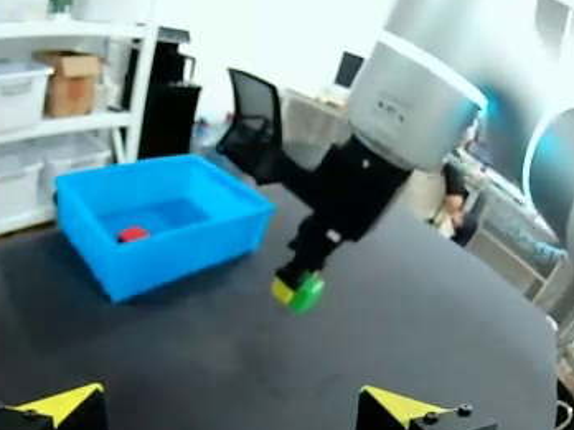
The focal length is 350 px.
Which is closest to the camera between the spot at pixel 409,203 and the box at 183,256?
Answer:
The box at 183,256
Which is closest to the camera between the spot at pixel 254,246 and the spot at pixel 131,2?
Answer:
The spot at pixel 254,246
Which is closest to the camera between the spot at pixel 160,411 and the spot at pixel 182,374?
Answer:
The spot at pixel 160,411
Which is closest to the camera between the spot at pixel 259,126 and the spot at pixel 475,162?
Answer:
The spot at pixel 259,126
